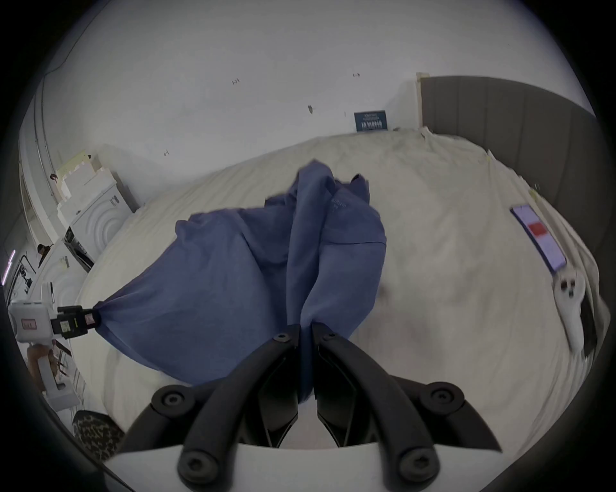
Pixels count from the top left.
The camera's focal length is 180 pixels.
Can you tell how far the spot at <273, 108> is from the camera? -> 76.3 centimeters.
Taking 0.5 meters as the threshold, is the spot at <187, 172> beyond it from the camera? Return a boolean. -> True
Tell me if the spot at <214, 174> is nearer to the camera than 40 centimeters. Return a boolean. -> False
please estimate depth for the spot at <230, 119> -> 78.8 centimeters.
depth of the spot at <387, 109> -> 73.2 centimeters.
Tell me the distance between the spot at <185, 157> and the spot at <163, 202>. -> 35.7 centimeters.
